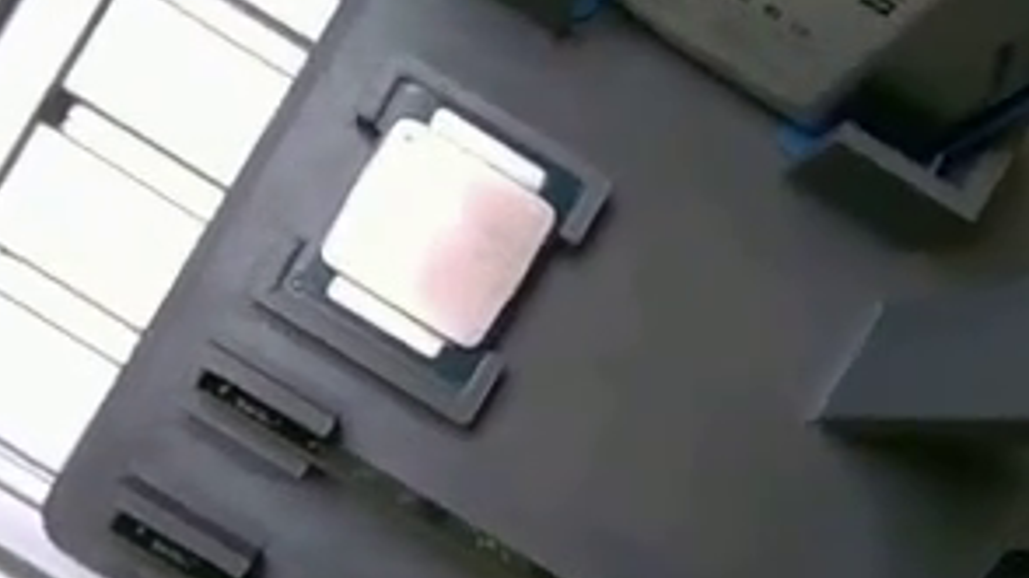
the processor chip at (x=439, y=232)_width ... 4.2 centimeters.
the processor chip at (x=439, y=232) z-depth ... 30.4 centimeters.
